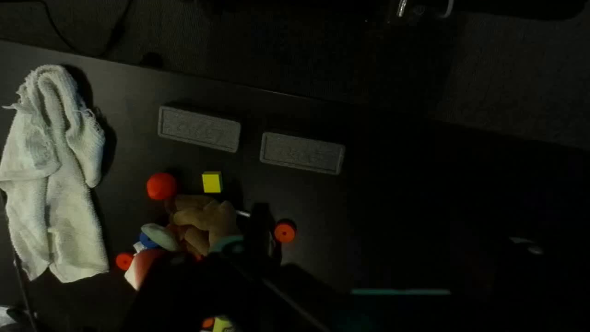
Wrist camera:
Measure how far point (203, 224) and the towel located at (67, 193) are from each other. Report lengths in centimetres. 24.5 centimetres
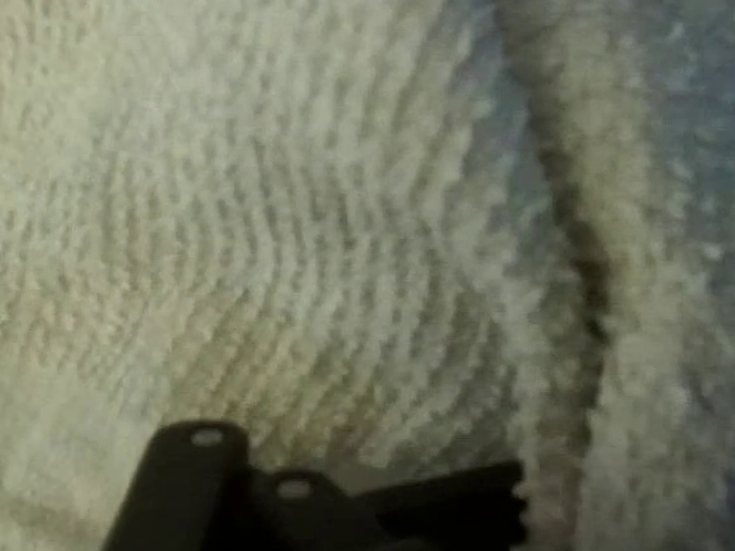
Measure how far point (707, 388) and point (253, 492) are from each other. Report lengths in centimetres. 5.5 centimetres
